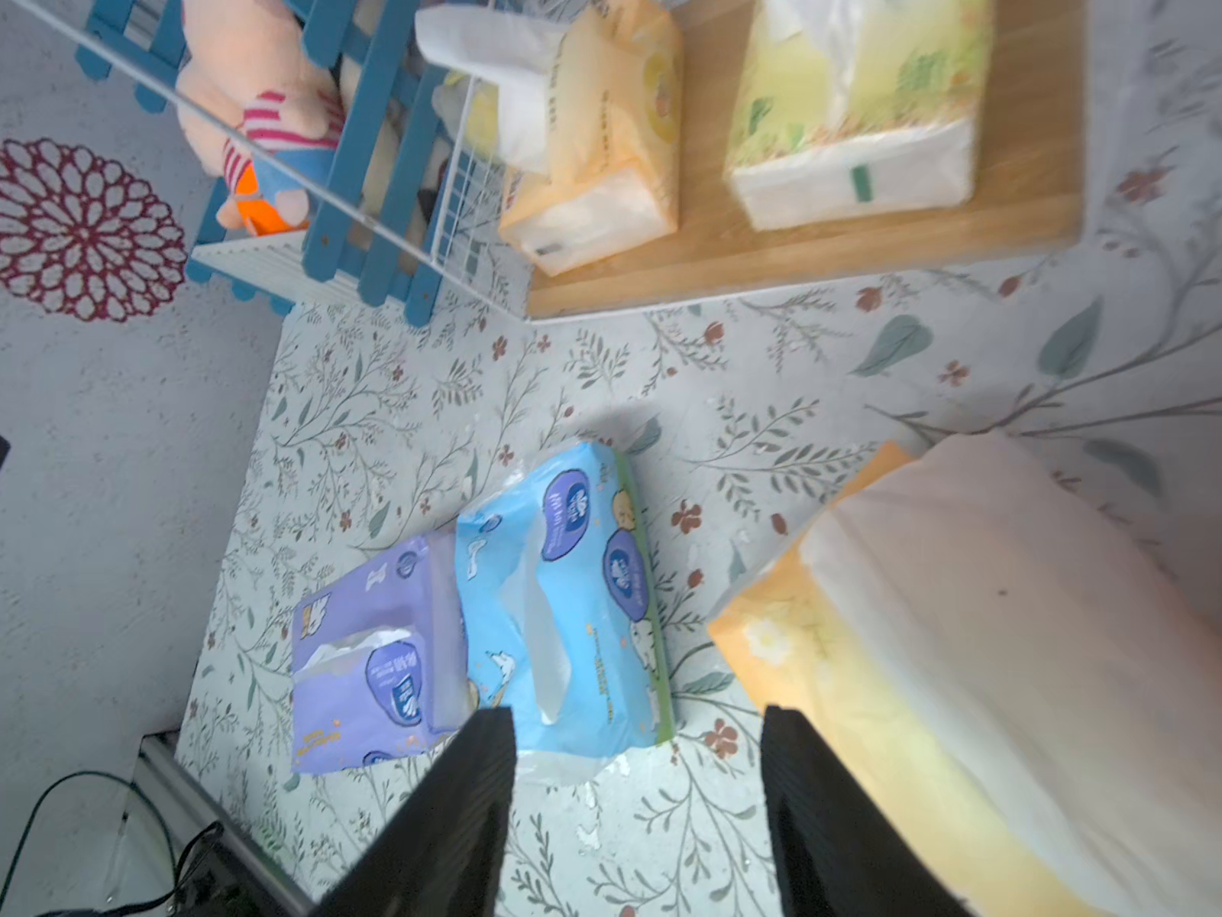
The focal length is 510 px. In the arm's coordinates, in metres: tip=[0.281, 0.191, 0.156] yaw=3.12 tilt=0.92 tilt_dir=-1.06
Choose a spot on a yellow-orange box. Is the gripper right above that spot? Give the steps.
Yellow-orange box: at (940, 635)
Where the gripper would land: (793, 688)
Offset right in the image ≈ 0.045 m
Offset up in the image ≈ 0.017 m
Image right, in the arm's axes = (cos(yaw), sin(yaw)) = (cos(3.12), sin(3.12)) = (-1.000, 0.022)
Image up, in the arm's axes = (-sin(yaw), cos(yaw)) = (-0.022, -1.000)
Move = offset right · image right + offset up · image up = 0.045 · (-1.000, 0.022) + 0.017 · (-0.022, -1.000) = (-0.045, -0.016) m
Goal = tip + move = (0.281, 0.191) + (-0.045, -0.016) = (0.236, 0.175) m
Length of the move = √((-0.045)² + (-0.016)²) = 0.048 m
Lined up (within 0.02 m)? 0.048 ≥ 0.02, so no
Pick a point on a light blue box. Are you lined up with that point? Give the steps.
Light blue box: at (567, 604)
Where the gripper would land: (793, 688)
Offset right in the image ≈ -0.106 m
Offset up in the image ≈ 0.026 m
Image right, in the arm's axes = (cos(yaw), sin(yaw)) = (cos(3.12), sin(3.12)) = (-1.000, 0.022)
Image up, in the arm's axes = (-sin(yaw), cos(yaw)) = (-0.022, -1.000)
Move = offset right · image right + offset up · image up = -0.106 · (-1.000, 0.022) + 0.026 · (-0.022, -1.000) = (0.105, -0.028) m
Goal = tip + move = (0.281, 0.191) + (0.105, -0.028) = (0.386, 0.163) m
Length of the move = √(0.105² + (-0.028)²) = 0.109 m
Lined up (within 0.02 m)? 0.109 ≥ 0.02, so no
